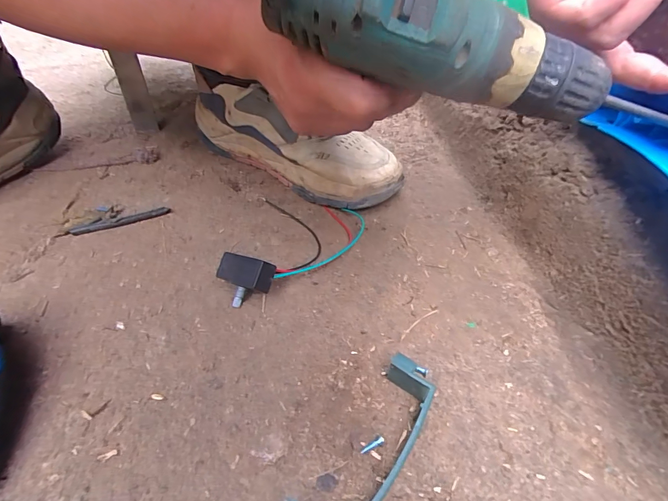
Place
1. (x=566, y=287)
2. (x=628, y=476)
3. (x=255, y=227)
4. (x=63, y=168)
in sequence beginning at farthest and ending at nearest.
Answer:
(x=63, y=168) > (x=255, y=227) > (x=566, y=287) > (x=628, y=476)

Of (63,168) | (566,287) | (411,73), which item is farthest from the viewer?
(63,168)

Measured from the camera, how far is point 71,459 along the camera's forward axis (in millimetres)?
204

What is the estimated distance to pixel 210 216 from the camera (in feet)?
1.216

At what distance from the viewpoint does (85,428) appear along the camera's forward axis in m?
0.215

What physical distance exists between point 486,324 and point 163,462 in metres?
0.244

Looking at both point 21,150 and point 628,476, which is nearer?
point 628,476

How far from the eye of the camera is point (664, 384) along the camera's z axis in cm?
22.7

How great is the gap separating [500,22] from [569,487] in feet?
0.840

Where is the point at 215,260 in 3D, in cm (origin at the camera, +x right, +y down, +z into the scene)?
(-10.6, 0.9, 32.7)

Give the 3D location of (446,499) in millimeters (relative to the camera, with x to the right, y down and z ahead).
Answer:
(62, 138, 202)

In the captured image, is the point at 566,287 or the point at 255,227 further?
the point at 255,227

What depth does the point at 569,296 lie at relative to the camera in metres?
0.292

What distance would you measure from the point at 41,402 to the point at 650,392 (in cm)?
37.9

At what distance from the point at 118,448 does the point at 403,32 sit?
270 mm

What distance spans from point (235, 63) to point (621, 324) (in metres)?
0.327

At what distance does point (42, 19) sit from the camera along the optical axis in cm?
24.8

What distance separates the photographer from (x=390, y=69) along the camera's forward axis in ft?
0.629

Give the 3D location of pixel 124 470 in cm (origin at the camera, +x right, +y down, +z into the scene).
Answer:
(-11.6, 12.2, 20.2)

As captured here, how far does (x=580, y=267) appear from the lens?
0.286 metres

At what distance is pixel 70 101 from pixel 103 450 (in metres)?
0.546

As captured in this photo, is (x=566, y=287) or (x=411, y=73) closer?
(x=411, y=73)

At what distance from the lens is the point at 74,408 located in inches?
8.79
